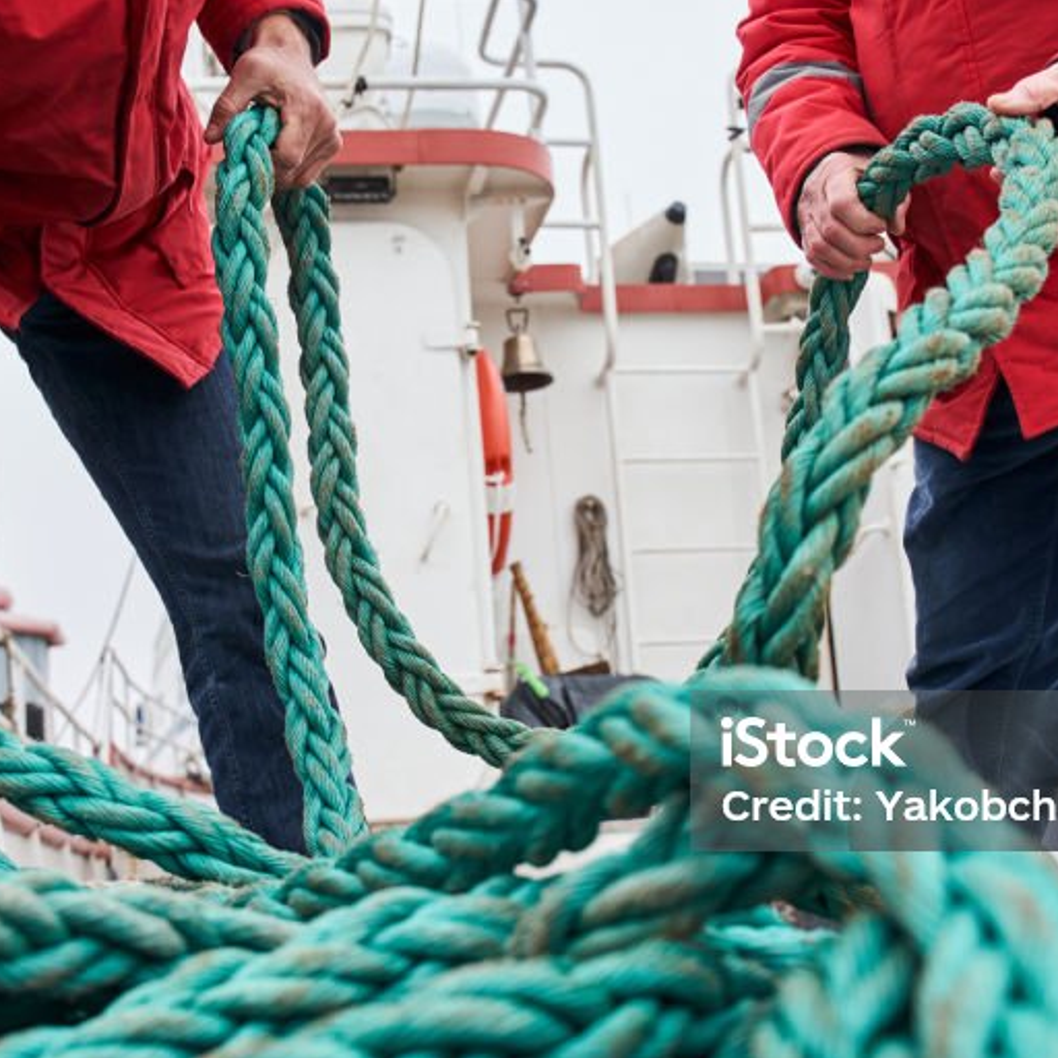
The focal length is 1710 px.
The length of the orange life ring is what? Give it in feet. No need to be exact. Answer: 2
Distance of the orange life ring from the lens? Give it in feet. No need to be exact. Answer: 16
